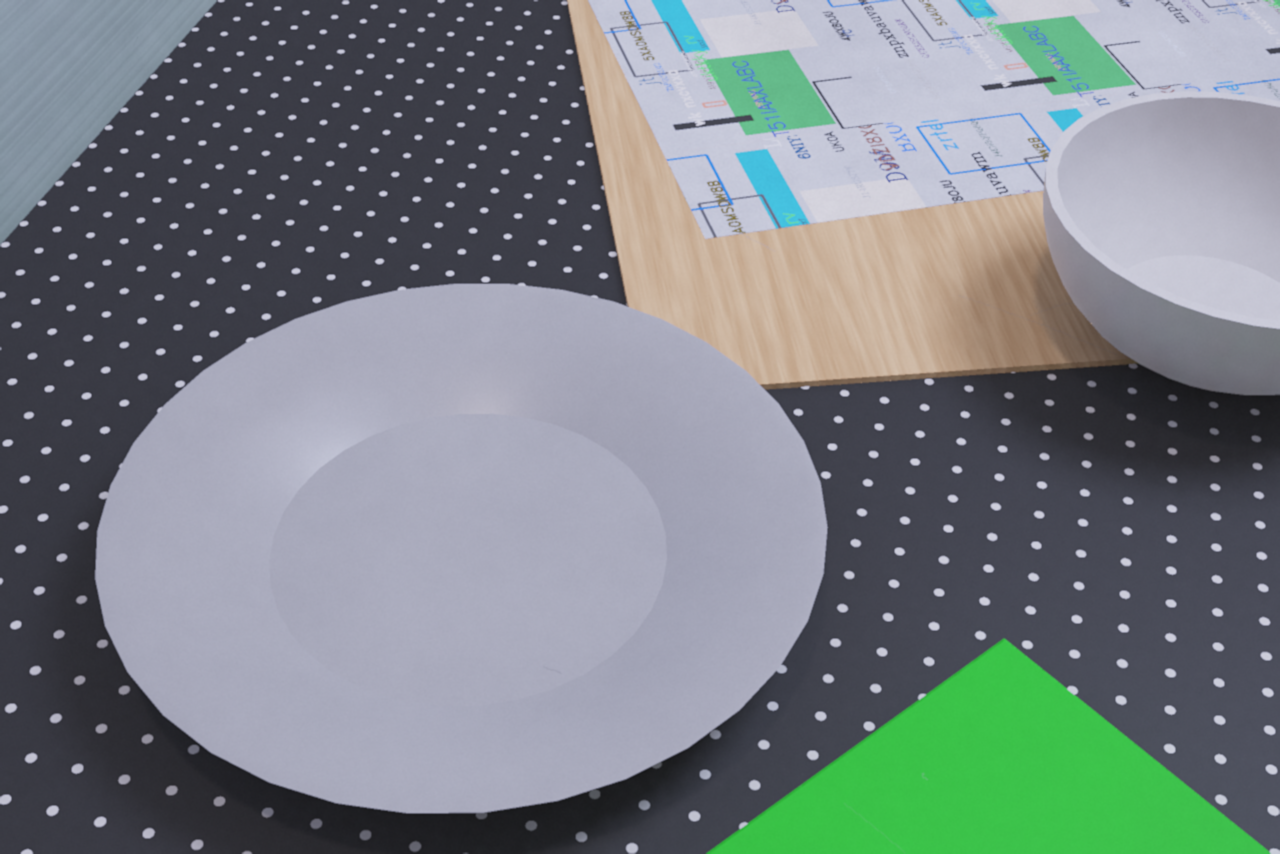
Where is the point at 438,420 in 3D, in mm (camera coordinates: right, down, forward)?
(-50, -2, 405)

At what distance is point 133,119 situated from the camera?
51.0 centimetres

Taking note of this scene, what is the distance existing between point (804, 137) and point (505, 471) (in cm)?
17.4

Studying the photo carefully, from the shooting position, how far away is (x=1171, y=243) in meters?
0.461

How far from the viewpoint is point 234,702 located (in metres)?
0.329

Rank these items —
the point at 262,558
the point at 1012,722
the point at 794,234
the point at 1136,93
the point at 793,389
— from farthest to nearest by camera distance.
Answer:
the point at 1136,93, the point at 794,234, the point at 793,389, the point at 262,558, the point at 1012,722

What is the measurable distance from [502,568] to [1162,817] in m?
0.149

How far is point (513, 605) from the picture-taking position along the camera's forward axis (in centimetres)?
36.2

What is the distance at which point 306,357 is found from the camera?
40.5 cm

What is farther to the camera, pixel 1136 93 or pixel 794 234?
pixel 1136 93

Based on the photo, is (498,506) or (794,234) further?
(794,234)

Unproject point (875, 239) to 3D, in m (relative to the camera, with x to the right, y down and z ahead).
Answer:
(0.067, -0.054, 0.470)

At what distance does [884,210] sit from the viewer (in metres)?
0.480

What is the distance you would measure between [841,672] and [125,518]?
0.160 metres

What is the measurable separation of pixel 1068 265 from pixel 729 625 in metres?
0.135

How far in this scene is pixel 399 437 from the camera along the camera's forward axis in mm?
400

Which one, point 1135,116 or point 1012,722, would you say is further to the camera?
point 1135,116

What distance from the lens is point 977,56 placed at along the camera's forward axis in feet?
1.791

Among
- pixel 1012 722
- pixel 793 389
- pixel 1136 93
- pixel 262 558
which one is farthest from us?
pixel 1136 93

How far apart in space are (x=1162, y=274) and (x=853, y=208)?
89 millimetres

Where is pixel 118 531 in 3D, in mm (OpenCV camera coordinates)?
(-114, 23, 358)

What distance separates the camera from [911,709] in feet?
1.067

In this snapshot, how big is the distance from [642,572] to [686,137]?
18.3cm
